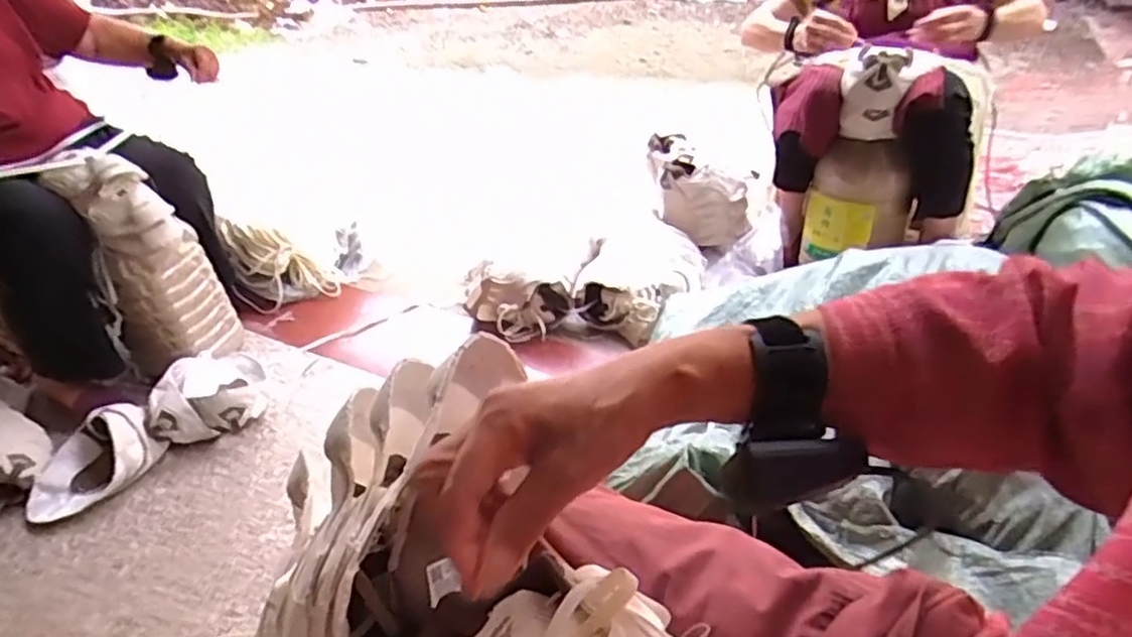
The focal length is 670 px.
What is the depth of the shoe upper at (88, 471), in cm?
114.2
